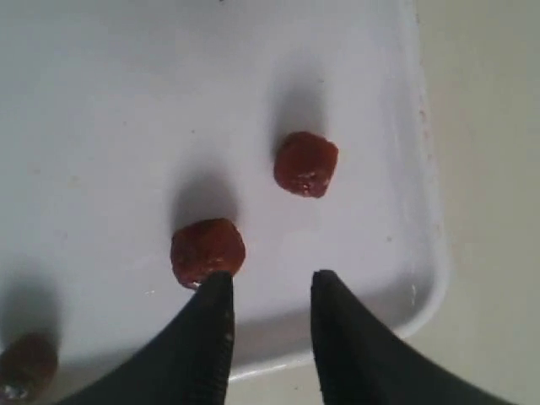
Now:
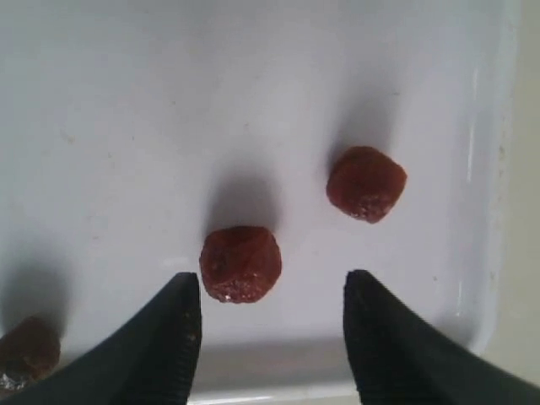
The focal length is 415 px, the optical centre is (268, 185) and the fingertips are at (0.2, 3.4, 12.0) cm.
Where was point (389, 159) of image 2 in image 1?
[321, 139]
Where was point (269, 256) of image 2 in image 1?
[231, 242]
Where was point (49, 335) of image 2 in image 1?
[46, 346]
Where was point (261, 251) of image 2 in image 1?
[222, 239]
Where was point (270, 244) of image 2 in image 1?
[231, 231]
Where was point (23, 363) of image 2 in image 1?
[24, 374]
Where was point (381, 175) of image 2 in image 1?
[316, 153]
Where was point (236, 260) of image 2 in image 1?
[199, 251]
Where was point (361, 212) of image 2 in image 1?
[303, 189]
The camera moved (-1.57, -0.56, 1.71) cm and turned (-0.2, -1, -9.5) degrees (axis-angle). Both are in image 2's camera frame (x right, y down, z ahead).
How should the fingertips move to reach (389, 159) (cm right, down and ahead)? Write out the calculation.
Match in image 1: (321, 139)
Lens distortion: small
With the camera's turn undone = (321, 139) rotated by (0.2, 1, 9.5) degrees = (335, 147)
Parallax in x = 335 - 389 = -54 px
Pixels from centre = 335 - 268 = 67 px
Depth = (focal length * move right - pixels from centre * move ahead) / parallax = (415 * (-1.57) - 67 * 1.71) / (-54) = (-651.55 - 114.57) / (-54) = -766.12 / (-54) = 14.2 cm
Right of the camera = (x - centre x) * depth / focal length = (389 - 268) * 14.2 / 415 = 4.1 cm
Down from the camera = (y - centre y) * depth / focal length = (159 - 185) * 14.2 / 415 = -0.9 cm
Offset = (right, down, depth) - fingertips = (4.1, -0.9, 14.2) - (0.2, 3.4, 12.0) = (3.9, -4.3, 2.2) cm
Between the fingers? no
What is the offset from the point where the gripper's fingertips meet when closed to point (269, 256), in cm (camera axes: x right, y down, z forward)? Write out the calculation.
Match in image 1: (231, 242)
Lens distortion: small
With the camera's turn undone = (231, 242) rotated by (0.2, 1, 9.5) degrees = (230, 234)
Parallax in x = 230 - 269 = -39 px
Pixels from centre = 230 - 268 = -38 px
Depth = (focal length * move right - pixels from centre * move ahead) / parallax = (415 * (-1.57) - (-38) * 1.71) / (-39) = (-651.55 - (-64.98)) / (-39) = -586.57 / (-39) = 15.0 cm
Right of the camera = (x - centre x) * depth / focal length = (269 - 268) * 15.0 / 415 = 0.0 cm
Down from the camera = (y - centre y) * depth / focal length = (256 - 185) * 15.0 / 415 = 2.6 cm
Offset = (right, down, depth) - fingertips = (0.0, 2.6, 15.0) - (0.2, 3.4, 12.0) = (-0.2, -0.8, 3.0) cm
Between the fingers? no
